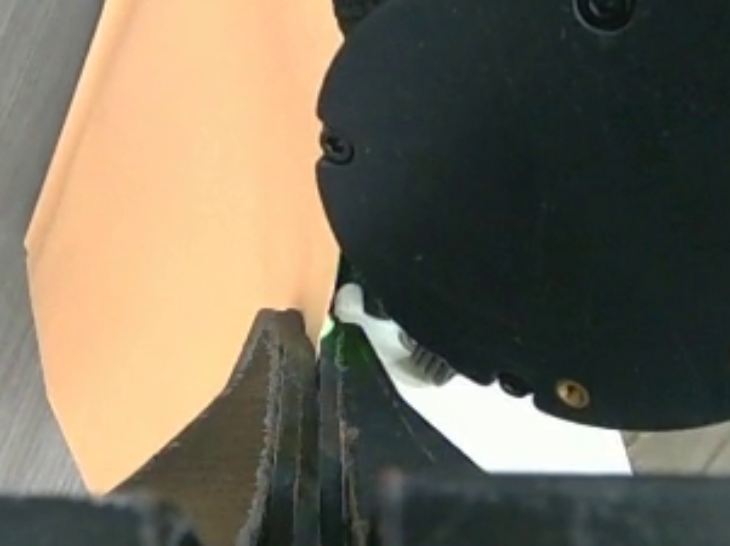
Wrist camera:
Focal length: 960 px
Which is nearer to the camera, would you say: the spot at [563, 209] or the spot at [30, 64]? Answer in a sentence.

Checking the spot at [563, 209] against the spot at [30, 64], the one with less depth is the spot at [563, 209].

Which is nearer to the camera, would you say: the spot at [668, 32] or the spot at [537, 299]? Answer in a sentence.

Checking the spot at [668, 32] against the spot at [537, 299], the one with less depth is the spot at [668, 32].

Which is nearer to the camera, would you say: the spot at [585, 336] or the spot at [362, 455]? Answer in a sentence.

Checking the spot at [585, 336] against the spot at [362, 455], the one with less depth is the spot at [362, 455].

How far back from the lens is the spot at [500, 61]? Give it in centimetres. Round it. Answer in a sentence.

Judging by eye, the spot at [500, 61] is 10 cm from the camera.

